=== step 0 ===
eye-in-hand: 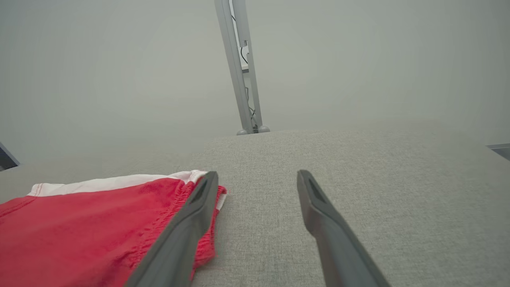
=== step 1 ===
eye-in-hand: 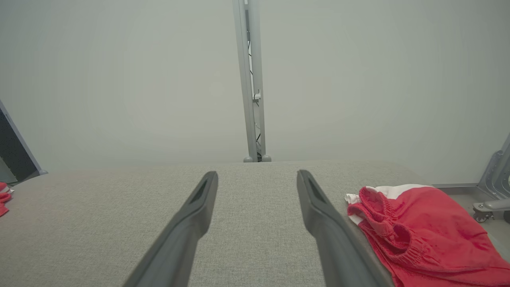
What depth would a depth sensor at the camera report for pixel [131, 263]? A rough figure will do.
0.26 m.
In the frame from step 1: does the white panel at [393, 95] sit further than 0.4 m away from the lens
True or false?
True.
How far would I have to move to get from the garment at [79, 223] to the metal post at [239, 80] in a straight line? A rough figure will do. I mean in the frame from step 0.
0.52 m.
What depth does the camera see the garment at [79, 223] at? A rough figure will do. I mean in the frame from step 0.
0.21 m.
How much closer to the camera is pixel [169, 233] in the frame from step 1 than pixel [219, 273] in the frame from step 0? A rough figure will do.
0.09 m.
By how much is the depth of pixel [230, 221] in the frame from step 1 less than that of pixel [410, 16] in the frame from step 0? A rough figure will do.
0.16 m.
